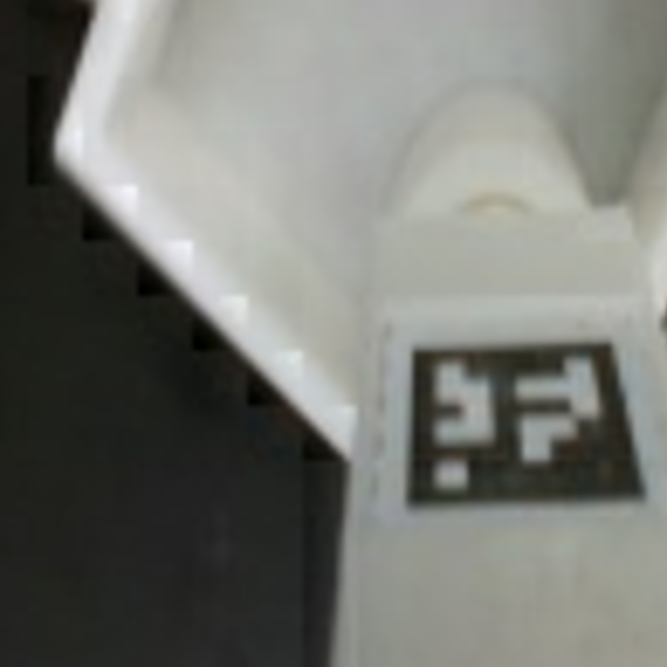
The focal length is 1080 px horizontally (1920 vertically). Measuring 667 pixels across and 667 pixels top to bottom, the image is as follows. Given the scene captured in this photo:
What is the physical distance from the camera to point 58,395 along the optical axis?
177 mm

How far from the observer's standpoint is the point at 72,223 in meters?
0.17

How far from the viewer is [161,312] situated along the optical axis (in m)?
0.17

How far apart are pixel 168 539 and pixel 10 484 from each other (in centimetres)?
2.5

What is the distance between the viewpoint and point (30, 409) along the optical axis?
17.8 cm

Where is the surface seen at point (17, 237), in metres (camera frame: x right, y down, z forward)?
(-0.048, -0.008, 0.174)

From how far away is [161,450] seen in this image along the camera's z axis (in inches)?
6.96

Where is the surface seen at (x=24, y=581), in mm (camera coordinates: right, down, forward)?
(-49, 22, 183)

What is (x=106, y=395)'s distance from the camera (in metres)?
0.18

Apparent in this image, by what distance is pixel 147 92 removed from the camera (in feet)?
0.54

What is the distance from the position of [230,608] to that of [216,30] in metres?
0.05

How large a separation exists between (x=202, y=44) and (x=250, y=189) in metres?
0.01

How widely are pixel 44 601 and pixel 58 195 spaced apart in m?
0.04

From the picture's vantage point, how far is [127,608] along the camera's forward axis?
182mm

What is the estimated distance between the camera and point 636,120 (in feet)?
0.52

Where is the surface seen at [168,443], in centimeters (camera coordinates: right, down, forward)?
(-2.6, 1.0, 17.6)

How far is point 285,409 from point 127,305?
0.03 metres

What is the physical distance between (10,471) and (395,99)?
0.07 m
